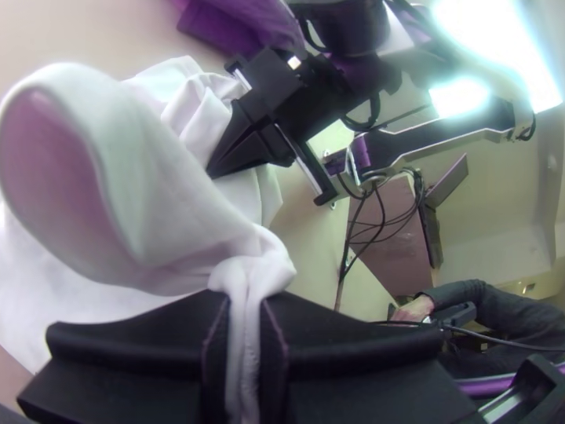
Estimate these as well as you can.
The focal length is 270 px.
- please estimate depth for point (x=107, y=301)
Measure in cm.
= 18.1
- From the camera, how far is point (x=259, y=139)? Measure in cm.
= 21.8
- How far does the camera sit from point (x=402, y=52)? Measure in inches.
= 5.9
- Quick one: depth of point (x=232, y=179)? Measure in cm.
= 26.0
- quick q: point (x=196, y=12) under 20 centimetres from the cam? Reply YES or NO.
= NO.
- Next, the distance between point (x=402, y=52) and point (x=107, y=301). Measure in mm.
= 295
